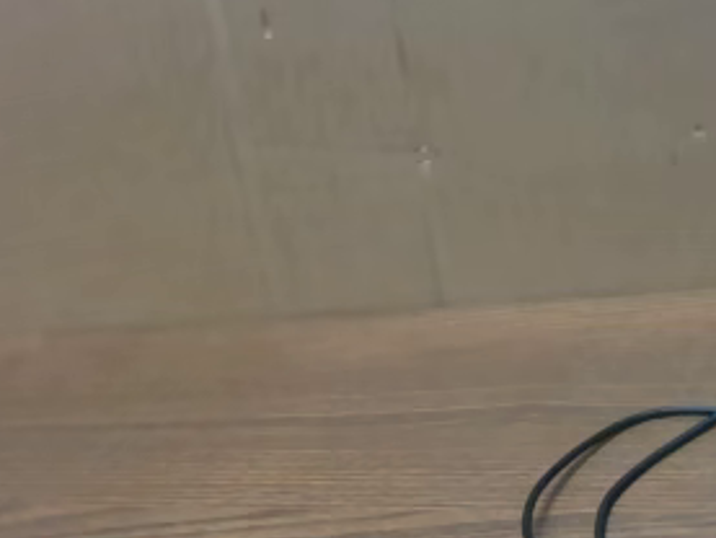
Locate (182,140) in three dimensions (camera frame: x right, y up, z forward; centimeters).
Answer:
(-13.7, 9.9, 67.7)

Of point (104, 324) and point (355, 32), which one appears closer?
point (355, 32)

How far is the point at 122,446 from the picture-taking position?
55.1cm

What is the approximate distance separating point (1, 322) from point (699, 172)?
623 millimetres

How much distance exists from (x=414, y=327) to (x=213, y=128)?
21.9cm

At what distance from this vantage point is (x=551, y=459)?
0.437 m

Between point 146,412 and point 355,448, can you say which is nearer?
point 355,448

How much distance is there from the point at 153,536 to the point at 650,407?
0.283m

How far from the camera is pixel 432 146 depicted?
0.616m

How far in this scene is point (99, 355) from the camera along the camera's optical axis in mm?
713

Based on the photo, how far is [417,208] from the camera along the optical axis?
2.083ft

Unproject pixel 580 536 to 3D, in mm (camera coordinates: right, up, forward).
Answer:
(103, -124, 375)

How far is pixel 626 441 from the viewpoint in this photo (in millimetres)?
437

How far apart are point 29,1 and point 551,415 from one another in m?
0.507

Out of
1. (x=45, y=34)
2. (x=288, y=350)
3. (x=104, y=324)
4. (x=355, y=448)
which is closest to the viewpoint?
(x=355, y=448)

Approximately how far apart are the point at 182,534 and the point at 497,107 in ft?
1.151

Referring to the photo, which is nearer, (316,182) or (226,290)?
(316,182)

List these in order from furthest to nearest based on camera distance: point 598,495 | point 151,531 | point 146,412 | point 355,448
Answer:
point 146,412, point 355,448, point 151,531, point 598,495

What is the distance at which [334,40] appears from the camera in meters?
0.612

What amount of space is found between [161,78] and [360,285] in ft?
0.721

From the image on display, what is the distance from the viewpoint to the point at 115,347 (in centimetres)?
71.9

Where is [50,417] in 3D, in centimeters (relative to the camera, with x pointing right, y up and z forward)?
(-22.3, -10.9, 61.7)

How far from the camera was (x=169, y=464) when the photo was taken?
516 mm
